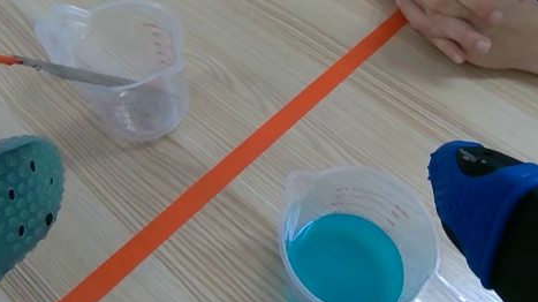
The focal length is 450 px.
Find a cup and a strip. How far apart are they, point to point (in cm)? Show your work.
Cup: pixel (128, 38), depth ≈ 38.1 cm
Strip: pixel (121, 263), depth ≈ 33.0 cm
Offset in the image plane ≈ 17.8 cm
Depth offset = 38.1 − 33.0 = 5.1 cm
Straight-line distance = √(offset in the image plane² + depth offset²) = √(17.8² + 5.1²) = 18.5 cm
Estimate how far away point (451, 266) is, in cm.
34.0
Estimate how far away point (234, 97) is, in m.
0.42
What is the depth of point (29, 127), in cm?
39.1
